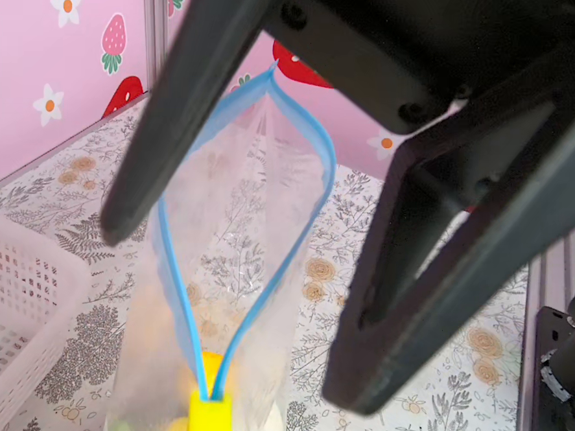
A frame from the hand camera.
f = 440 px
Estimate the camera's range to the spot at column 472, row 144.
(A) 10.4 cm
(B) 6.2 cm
A
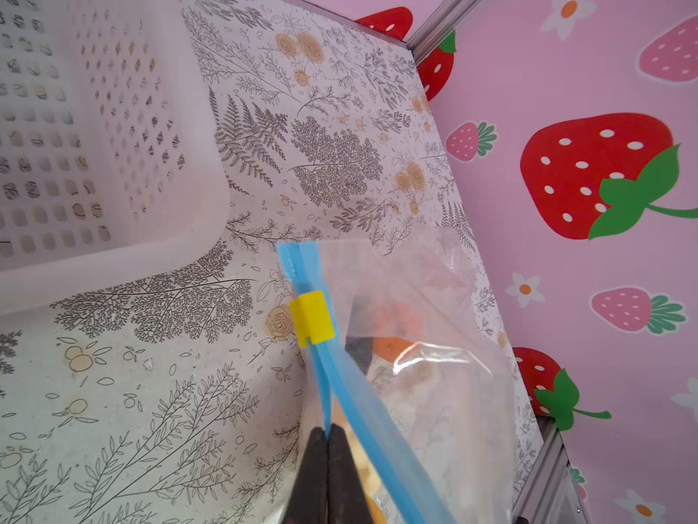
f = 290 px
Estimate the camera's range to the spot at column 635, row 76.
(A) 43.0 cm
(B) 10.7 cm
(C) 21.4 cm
A
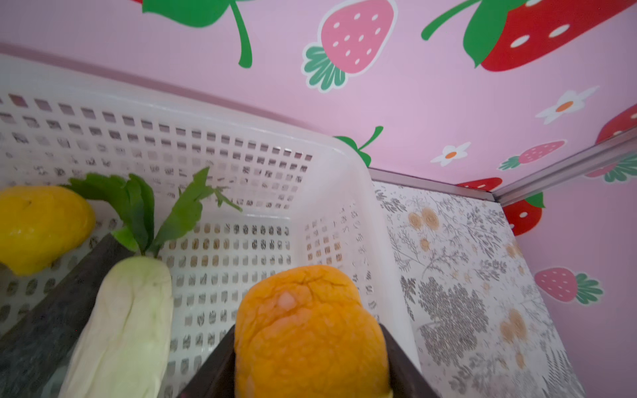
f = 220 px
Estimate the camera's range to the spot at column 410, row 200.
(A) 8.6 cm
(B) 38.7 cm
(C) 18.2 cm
B
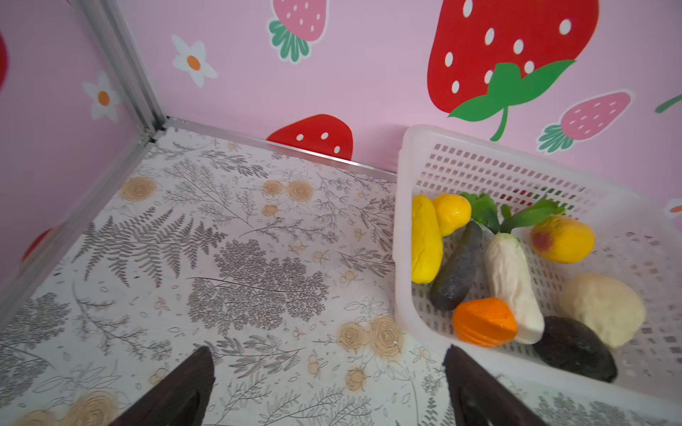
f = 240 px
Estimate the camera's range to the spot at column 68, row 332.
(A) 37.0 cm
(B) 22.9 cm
B
